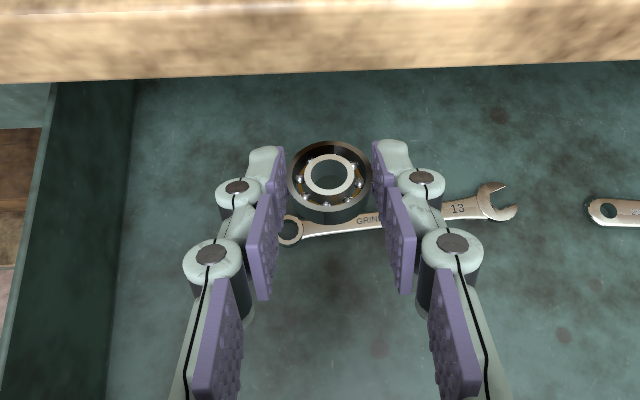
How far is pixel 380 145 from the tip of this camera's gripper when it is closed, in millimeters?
26

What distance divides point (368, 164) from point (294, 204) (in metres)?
0.034

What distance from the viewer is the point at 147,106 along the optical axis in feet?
0.956

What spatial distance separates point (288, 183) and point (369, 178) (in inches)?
1.27

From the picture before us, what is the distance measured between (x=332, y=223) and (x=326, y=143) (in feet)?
0.114

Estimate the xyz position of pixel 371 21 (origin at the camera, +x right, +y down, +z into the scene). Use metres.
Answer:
(0.019, -0.066, 0.140)

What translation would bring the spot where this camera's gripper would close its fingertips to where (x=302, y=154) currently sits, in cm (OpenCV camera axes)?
(-1.1, -1.6, 1.9)

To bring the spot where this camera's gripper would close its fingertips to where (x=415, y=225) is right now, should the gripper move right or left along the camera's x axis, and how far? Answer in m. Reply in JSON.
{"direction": "right", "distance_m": 0.024}

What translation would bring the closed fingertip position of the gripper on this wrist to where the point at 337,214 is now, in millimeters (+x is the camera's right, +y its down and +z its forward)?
(3, 9, 6)

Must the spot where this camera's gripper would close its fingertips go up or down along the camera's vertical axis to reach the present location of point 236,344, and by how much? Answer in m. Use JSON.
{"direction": "down", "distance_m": 0.038}

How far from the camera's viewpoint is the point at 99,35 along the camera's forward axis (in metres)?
0.137

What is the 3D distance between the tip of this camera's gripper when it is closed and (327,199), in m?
0.010

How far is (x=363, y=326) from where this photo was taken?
0.242 meters

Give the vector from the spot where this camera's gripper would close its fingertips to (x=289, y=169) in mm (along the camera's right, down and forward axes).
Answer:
(-16, -9, 15)

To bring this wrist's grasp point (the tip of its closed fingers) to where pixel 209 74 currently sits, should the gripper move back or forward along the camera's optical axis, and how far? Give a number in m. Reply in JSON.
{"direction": "forward", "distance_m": 0.022}

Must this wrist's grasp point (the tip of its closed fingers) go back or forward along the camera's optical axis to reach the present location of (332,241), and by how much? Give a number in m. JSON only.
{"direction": "forward", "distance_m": 0.120}

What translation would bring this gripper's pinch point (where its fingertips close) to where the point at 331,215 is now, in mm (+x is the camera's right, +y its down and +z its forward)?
(1, 9, 6)

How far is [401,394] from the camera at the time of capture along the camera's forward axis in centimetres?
23.0

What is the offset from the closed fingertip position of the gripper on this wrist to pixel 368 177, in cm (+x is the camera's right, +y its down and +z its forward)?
(1.6, -0.6, 1.0)

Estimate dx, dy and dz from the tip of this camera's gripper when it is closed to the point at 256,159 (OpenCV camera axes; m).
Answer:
(-0.027, -0.012, 0.000)
